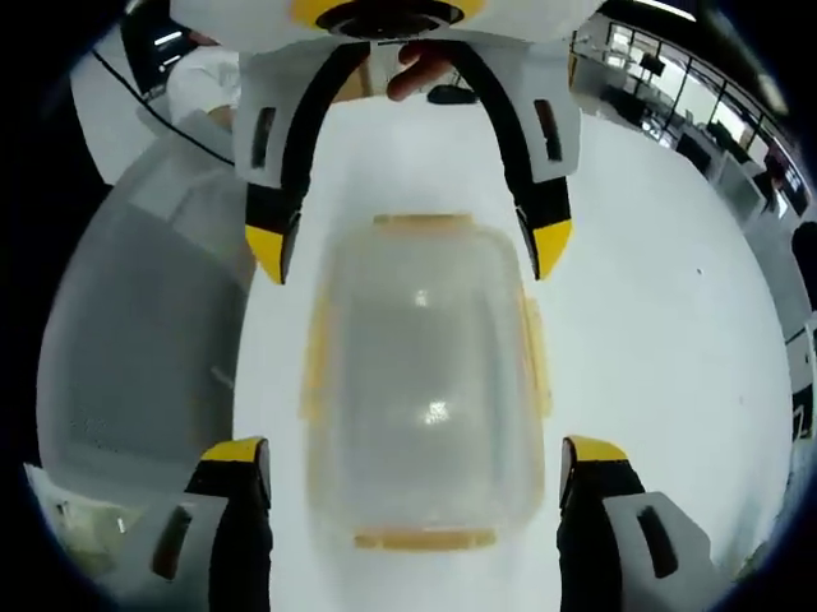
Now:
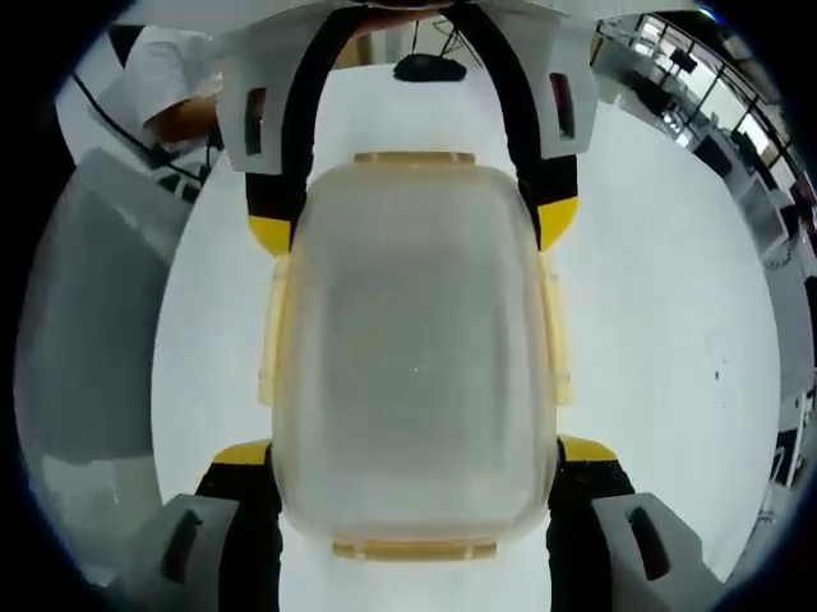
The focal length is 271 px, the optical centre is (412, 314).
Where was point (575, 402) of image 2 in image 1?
[594, 261]
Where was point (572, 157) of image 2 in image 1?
on the gripper
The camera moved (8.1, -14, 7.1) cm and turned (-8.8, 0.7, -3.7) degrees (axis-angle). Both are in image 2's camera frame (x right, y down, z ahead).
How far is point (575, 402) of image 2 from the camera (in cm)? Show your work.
Match in image 1: (594, 261)
Lens distortion: too large to triangulate
Depth by eye ≈ 15.6 cm
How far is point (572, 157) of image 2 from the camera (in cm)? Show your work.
Match in image 1: it moves with the camera, so can't triangulate
Depth by eye ≈ 7.0 cm
